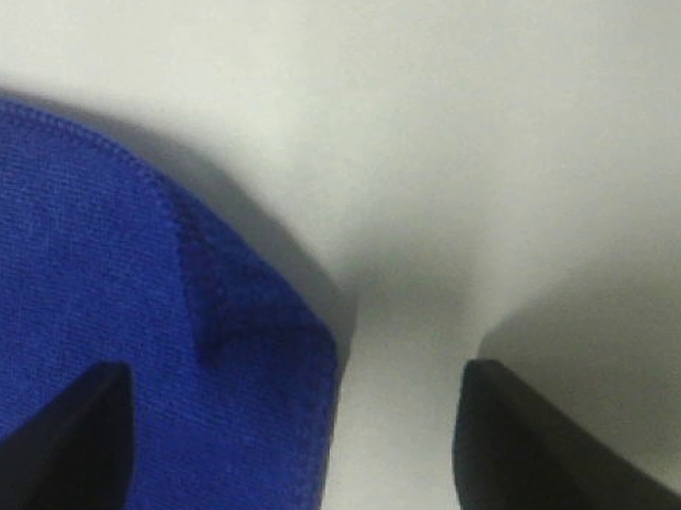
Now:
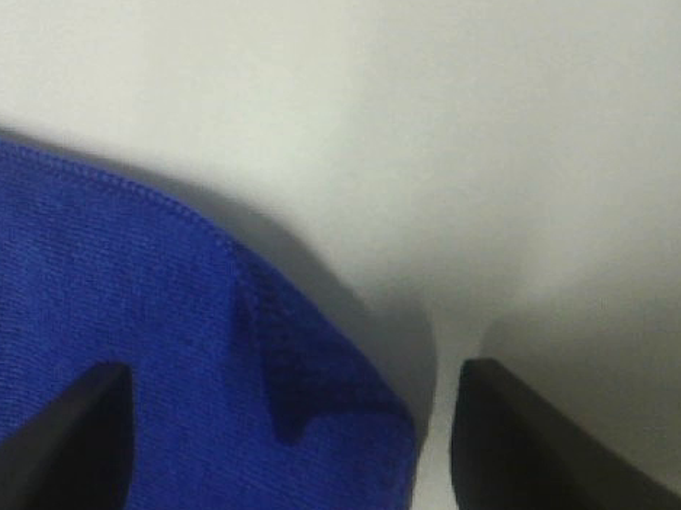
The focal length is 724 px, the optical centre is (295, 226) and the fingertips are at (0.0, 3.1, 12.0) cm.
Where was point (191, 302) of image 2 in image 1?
[115, 237]
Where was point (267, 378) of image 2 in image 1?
[193, 307]
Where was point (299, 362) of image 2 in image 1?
[221, 287]
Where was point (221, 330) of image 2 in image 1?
[147, 265]
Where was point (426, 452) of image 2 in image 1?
[348, 373]
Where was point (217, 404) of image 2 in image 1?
[144, 339]
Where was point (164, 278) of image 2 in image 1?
[87, 214]
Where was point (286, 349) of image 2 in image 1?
[208, 275]
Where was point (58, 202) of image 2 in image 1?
out of view
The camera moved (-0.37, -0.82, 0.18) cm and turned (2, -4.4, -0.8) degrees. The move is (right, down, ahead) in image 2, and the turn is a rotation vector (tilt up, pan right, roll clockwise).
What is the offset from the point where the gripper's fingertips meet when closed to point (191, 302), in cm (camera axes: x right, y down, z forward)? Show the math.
Same point in image 1: (115, 237)
Lens distortion: small
Without the rotation = (115, 237) rotated by (-2, 4.4, 0.8) degrees = (173, 260)
Disparity in y = 260 - 302 = -42 px
Pixels from centre = 260 - 226 = 34 px
Depth = (focal length × move down - pixels from centre × move ahead) / disparity = (724 × (-0.82) - 34 × 0.18) / (-42) = (-593.68 - 6.12) / (-42) = -599.8 / (-42) = 14.3 cm
Right of the camera = (x - centre x) × depth / focal length = (191 - 295) × 14.3 / 724 = -2.1 cm
Down from the camera = (y - centre y) × depth / focal length = (302 - 226) × 14.3 / 724 = 1.5 cm
Offset = (right, down, depth) - fingertips = (-2.1, 1.5, 14.3) - (0.0, 3.1, 12.0) = (-2.1, -1.6, 2.3) cm
Between the fingers? no
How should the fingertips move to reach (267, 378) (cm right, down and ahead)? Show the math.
Same point in image 1: (193, 307)
Lens distortion: small
Without the rotation = (193, 307) rotated by (-2, 4.4, 0.8) degrees = (248, 331)
Disparity in y = 331 - 378 = -47 px
Pixels from centre = 331 - 226 = 105 px
Depth = (focal length × move down - pixels from centre × move ahead) / disparity = (724 × (-0.82) - 105 × 0.18) / (-47) = (-593.68 - 18.9) / (-47) = -612.58 / (-47) = 13.0 cm
Right of the camera = (x - centre x) × depth / focal length = (267 - 295) × 13.0 / 724 = -0.5 cm
Down from the camera = (y - centre y) × depth / focal length = (378 - 226) × 13.0 / 724 = 2.7 cm
Offset = (right, down, depth) - fingertips = (-0.5, 2.7, 13.0) - (0.0, 3.1, 12.0) = (-0.5, -0.4, 1.0) cm
Between the fingers? maybe
